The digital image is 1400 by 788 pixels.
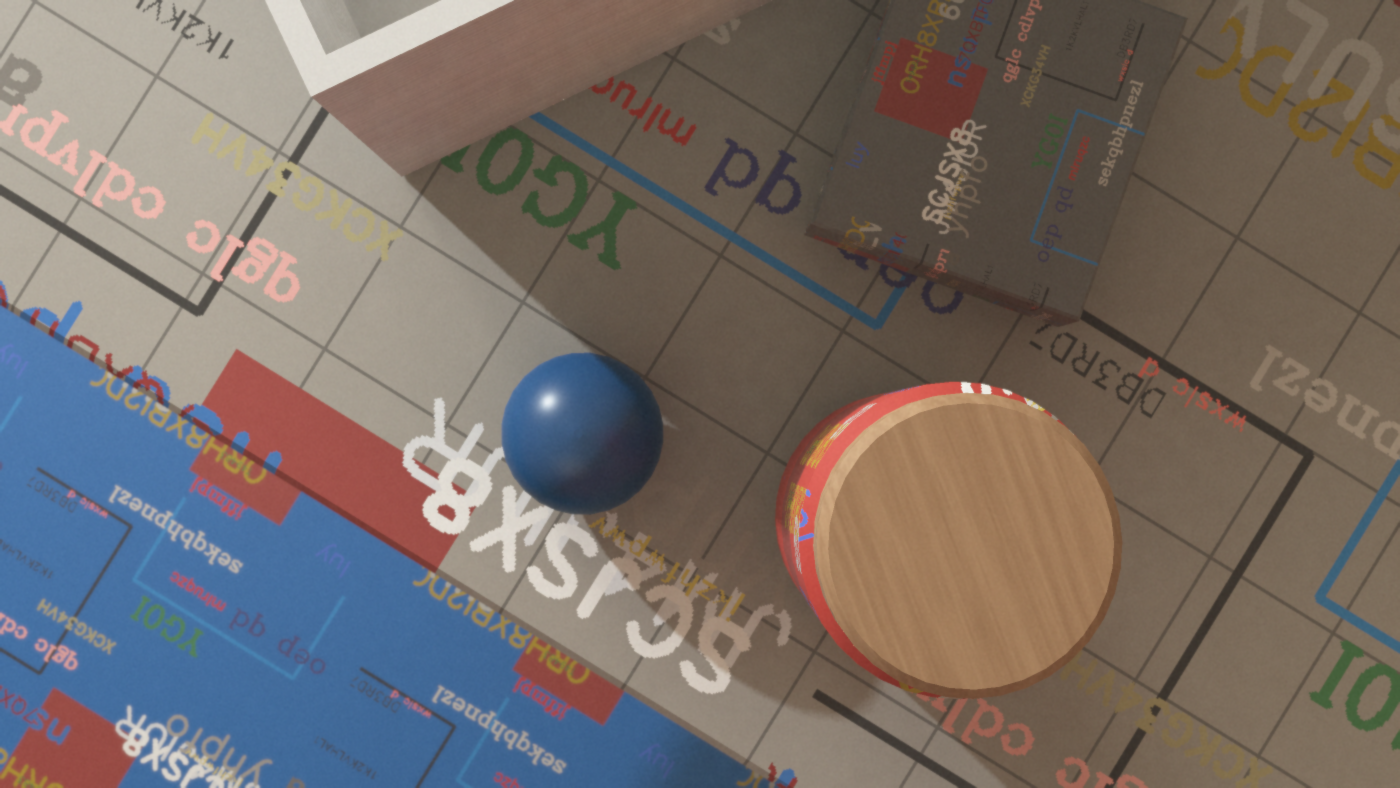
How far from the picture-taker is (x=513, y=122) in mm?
503

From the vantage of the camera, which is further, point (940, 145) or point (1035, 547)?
point (940, 145)

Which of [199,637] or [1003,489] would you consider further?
[199,637]

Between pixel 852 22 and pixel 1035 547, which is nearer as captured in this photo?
pixel 1035 547

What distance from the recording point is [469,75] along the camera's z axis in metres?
0.429

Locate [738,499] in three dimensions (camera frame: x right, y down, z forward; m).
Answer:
(0.010, 0.027, 0.503)

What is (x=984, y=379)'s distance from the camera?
19.85 inches

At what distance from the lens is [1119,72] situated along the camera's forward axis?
477 millimetres

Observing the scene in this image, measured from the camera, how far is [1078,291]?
47.6cm

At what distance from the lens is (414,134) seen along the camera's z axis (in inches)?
18.17

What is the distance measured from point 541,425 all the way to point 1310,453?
0.198 m

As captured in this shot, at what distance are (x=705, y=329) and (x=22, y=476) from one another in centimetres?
73.9

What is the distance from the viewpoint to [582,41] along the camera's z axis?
0.448m

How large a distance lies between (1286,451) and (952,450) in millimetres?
170

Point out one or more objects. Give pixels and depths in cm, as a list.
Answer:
- ball (582, 433): 46.3 cm

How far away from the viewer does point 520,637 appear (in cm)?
112.8

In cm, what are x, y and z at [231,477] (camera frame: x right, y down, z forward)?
(-26.9, 4.8, 113.0)

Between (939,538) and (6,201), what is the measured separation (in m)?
0.271
